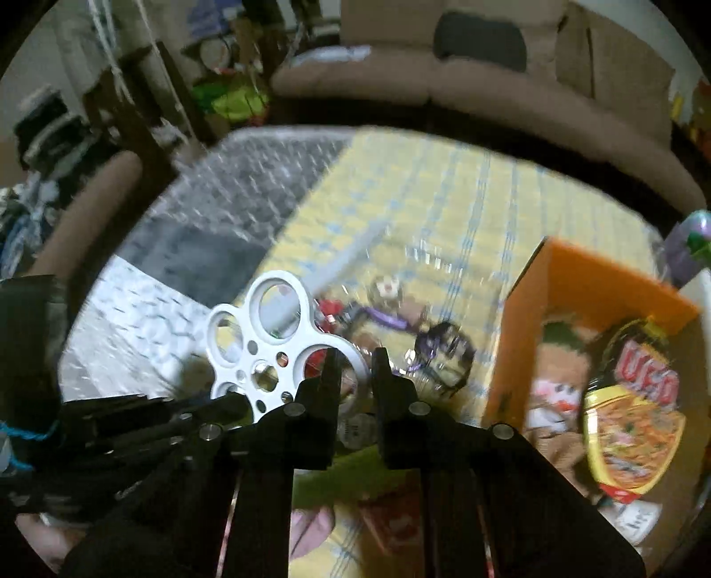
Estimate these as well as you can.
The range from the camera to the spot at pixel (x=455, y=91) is 629 mm.
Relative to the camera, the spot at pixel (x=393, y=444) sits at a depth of 67 mm.
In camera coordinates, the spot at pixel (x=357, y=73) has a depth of 708 mm.
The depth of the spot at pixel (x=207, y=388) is 224 mm.
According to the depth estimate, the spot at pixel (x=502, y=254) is 261 mm from the camera.
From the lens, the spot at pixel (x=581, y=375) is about 148 mm away.
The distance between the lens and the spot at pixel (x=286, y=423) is 71 mm.
